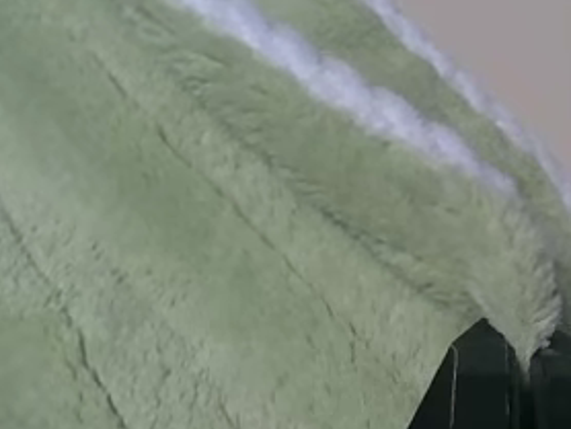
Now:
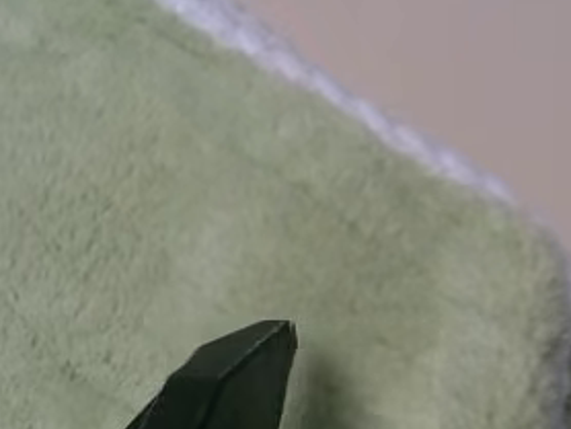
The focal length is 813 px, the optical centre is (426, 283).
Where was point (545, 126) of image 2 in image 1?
out of view
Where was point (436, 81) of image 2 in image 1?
out of view
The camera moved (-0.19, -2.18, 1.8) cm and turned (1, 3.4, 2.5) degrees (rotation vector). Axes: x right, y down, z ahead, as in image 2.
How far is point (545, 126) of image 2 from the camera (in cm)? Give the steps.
In image 1: out of view, so can't triangulate
Depth ≈ 17.3 cm
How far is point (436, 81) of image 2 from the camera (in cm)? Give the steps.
In image 1: out of view, so can't triangulate
Depth ≈ 17.7 cm
